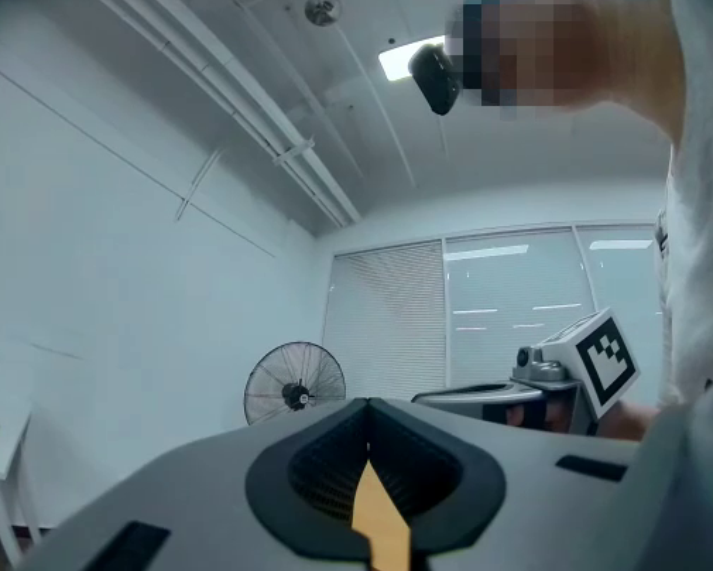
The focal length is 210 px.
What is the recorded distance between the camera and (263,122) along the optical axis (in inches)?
50.39

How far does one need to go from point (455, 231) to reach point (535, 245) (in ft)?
2.254

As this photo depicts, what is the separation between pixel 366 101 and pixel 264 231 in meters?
1.669

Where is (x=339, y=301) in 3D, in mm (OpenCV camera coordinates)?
(-163, 154, 2029)

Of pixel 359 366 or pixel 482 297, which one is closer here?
pixel 482 297

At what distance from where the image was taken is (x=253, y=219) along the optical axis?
5.713 ft

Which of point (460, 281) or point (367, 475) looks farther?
point (460, 281)

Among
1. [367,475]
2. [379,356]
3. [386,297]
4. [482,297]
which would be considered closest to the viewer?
[367,475]

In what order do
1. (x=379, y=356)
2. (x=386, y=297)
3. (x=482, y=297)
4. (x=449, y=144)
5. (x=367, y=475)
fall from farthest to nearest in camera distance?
(x=449, y=144) → (x=386, y=297) → (x=379, y=356) → (x=482, y=297) → (x=367, y=475)

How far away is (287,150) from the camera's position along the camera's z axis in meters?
1.501

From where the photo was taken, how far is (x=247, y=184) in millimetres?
1703

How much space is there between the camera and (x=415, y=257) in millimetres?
1843

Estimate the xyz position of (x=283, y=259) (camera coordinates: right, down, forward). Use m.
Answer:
(-0.704, -0.254, 2.007)

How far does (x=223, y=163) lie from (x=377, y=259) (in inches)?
62.02

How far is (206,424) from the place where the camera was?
3.761 feet

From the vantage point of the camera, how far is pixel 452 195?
6.234 ft

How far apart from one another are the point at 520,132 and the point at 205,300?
131.78 inches

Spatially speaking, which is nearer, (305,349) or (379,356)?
(305,349)

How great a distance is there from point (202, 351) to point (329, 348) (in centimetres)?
104.5

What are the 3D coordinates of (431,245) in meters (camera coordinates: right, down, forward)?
(0.658, -0.362, 1.818)

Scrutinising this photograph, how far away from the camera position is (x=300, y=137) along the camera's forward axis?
1.407 m

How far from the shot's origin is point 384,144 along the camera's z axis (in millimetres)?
2261

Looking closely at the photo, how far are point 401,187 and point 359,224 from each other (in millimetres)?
621
